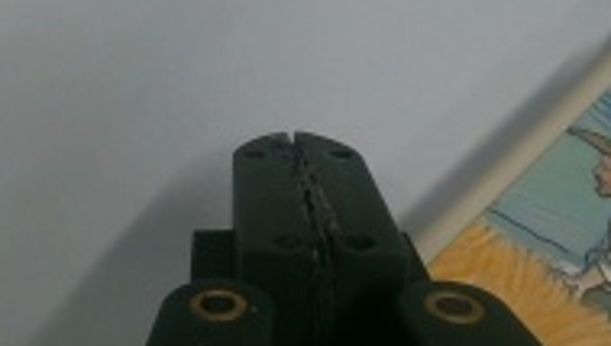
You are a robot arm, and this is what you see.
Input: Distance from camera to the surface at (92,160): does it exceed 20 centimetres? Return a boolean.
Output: false
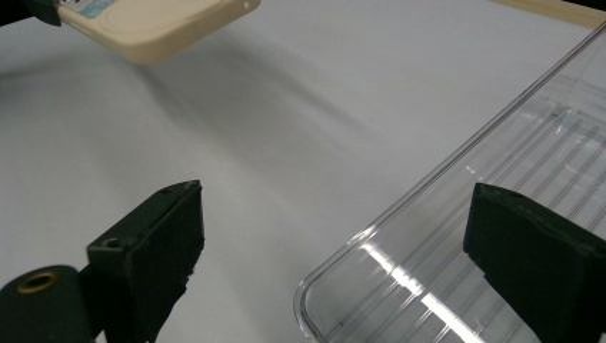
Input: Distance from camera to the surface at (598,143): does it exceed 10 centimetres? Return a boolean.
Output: true
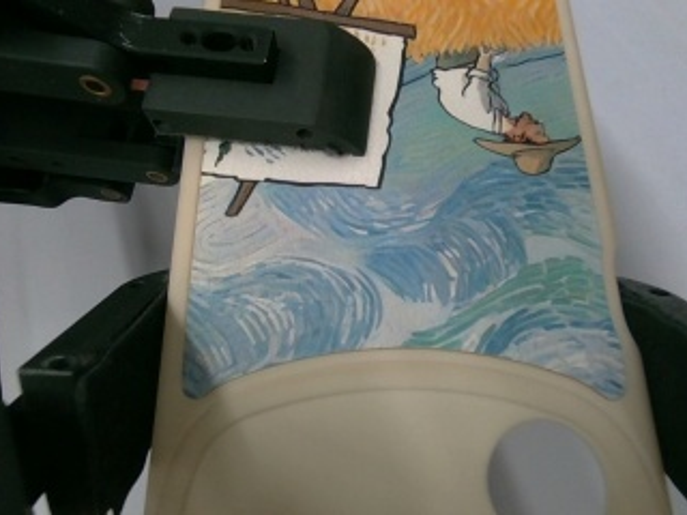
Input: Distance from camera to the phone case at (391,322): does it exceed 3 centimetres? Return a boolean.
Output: true
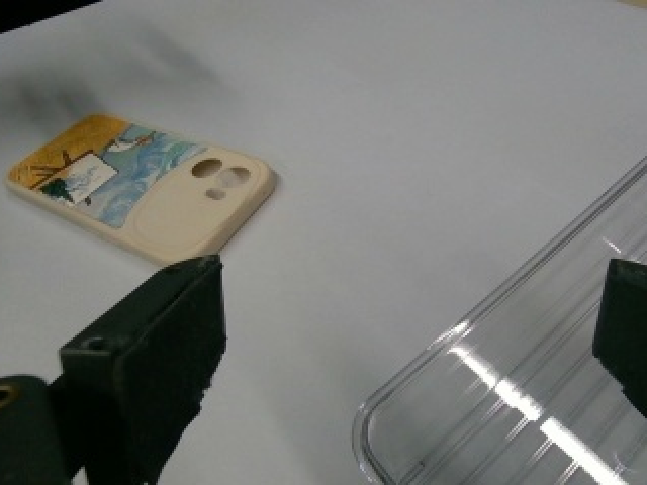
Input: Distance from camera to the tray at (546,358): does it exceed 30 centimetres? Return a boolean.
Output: false
